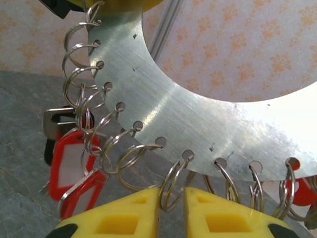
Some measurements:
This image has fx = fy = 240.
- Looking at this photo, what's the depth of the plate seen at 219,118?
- around 8.3 centimeters
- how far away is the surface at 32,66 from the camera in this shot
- around 69.0 centimeters
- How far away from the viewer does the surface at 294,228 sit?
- around 50.7 centimeters
